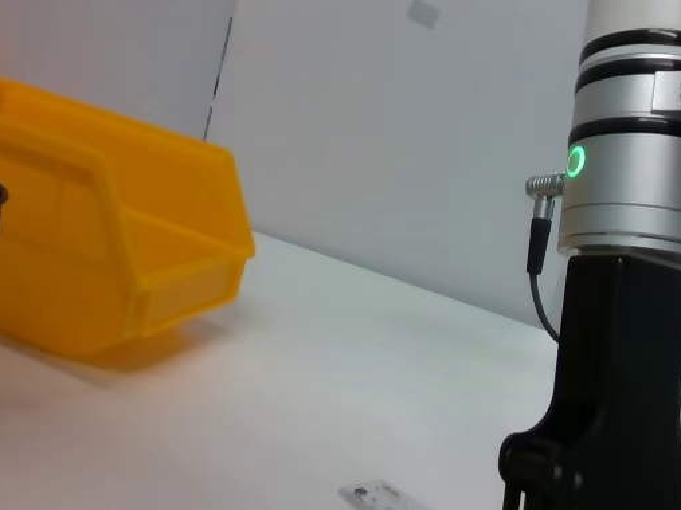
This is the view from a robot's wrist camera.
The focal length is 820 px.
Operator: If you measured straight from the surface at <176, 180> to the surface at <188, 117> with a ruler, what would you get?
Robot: It's about 0.312 metres.
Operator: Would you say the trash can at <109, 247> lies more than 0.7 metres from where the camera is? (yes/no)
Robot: No
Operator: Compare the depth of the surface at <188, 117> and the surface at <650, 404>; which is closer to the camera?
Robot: The surface at <650, 404>, it seems.
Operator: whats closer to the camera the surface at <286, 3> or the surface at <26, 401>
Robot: The closer one is the surface at <26, 401>.
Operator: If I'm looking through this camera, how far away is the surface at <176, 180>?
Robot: I'd estimate 0.550 metres.
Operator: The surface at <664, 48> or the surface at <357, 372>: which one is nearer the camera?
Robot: The surface at <664, 48> is the nearer one.
